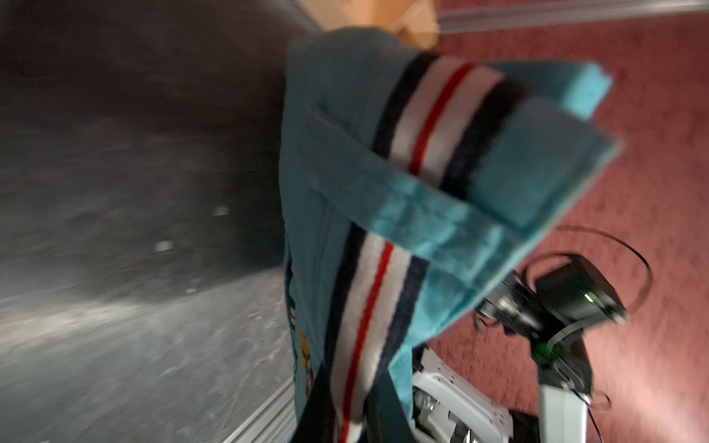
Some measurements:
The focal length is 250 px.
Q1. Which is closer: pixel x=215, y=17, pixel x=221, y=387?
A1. Pixel x=215, y=17

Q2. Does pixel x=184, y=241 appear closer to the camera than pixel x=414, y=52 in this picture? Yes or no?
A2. No

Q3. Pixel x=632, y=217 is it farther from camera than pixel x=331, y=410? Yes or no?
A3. Yes

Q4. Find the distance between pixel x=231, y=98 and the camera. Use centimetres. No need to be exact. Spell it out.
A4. Twenty centimetres

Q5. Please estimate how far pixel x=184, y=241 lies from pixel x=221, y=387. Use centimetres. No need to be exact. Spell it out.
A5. Sixteen centimetres

